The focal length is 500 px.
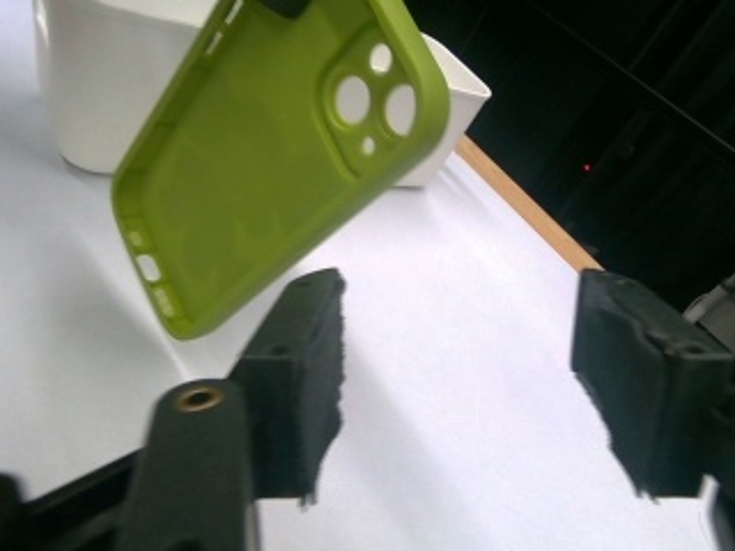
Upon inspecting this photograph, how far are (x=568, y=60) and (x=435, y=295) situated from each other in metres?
1.36

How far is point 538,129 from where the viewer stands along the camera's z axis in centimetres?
151.5

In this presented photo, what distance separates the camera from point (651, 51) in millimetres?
1538

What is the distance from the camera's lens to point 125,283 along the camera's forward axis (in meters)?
0.24

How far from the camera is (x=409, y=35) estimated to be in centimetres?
12.2

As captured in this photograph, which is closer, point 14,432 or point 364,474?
point 14,432

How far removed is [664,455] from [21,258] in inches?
9.85

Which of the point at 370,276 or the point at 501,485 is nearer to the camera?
the point at 501,485

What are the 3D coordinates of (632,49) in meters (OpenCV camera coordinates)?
(0.871, -0.744, 1.555)

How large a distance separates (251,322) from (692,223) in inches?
76.09

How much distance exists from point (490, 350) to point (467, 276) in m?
0.07

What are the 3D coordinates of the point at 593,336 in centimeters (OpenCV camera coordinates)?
(4.3, 1.2, 9.1)

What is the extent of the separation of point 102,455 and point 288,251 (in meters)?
0.10

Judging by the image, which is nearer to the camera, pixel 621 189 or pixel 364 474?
pixel 364 474

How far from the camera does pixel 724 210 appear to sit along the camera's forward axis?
64.11 inches

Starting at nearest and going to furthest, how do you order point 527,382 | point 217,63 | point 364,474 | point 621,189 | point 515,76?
point 217,63 → point 364,474 → point 527,382 → point 515,76 → point 621,189

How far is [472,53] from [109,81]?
1545 mm

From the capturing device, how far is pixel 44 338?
206 mm

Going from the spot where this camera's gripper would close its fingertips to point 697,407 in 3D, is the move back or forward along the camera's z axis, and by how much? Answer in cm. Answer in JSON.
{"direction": "back", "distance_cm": 4.3}

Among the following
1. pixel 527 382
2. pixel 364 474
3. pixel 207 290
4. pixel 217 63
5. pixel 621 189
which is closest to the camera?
pixel 217 63

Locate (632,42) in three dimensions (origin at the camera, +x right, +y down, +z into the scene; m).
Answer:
(0.867, -0.763, 1.548)

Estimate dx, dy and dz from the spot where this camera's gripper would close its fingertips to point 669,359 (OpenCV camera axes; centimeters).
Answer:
(2.4, 0.6, -4.3)

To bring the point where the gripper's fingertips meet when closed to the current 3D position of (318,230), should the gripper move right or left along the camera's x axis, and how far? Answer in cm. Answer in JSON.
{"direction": "left", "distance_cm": 3.3}

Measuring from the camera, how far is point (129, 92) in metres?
0.25

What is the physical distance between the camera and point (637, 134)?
1.36m

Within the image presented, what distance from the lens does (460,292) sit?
339 mm

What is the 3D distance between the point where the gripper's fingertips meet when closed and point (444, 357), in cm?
18.3
